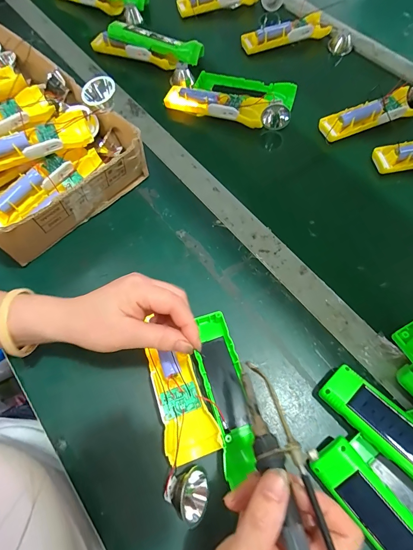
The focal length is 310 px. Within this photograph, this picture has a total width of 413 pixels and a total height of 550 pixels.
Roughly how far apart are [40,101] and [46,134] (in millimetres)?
80

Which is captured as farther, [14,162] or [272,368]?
[14,162]

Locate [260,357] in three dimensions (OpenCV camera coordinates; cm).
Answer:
(6.0, 9.2, 34.7)

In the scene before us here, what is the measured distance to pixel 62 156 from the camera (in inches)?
16.55

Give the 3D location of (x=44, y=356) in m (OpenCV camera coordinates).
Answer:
(-0.181, 0.091, 0.349)

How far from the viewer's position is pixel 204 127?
1.742 feet

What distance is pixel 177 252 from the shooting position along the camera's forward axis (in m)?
0.40

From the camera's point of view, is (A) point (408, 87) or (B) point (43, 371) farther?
(A) point (408, 87)

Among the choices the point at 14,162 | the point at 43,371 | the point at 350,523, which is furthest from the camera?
the point at 14,162

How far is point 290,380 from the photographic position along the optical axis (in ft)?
1.09

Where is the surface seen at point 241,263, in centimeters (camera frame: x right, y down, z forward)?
(4.4, -1.4, 39.1)

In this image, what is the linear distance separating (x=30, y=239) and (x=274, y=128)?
0.39 metres

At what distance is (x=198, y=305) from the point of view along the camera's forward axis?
37.0cm

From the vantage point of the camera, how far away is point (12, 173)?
0.42 metres

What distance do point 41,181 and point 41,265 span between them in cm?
10.7

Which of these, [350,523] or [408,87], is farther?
[408,87]

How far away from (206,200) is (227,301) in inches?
5.77

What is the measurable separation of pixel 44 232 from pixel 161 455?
275 mm

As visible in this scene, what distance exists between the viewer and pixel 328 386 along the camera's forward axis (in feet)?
1.01

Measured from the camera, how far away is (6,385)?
87.0 centimetres

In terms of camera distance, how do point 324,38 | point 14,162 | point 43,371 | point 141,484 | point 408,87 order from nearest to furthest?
point 141,484
point 43,371
point 14,162
point 408,87
point 324,38

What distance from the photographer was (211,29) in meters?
0.63

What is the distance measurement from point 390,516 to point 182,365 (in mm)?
221
